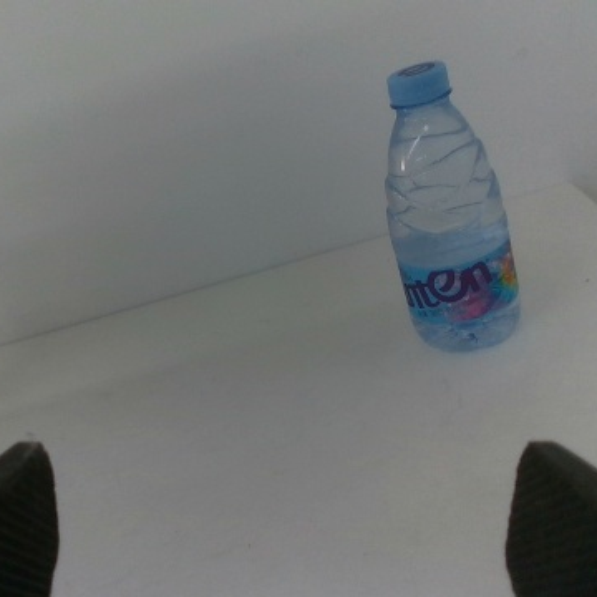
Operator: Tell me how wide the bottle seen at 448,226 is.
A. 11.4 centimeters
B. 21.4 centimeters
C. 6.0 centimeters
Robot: C. 6.0 centimeters
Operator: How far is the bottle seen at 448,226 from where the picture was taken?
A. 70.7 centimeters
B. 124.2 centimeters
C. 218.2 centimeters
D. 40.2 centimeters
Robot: D. 40.2 centimeters
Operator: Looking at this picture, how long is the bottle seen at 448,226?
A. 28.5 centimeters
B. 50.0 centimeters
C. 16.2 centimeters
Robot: C. 16.2 centimeters
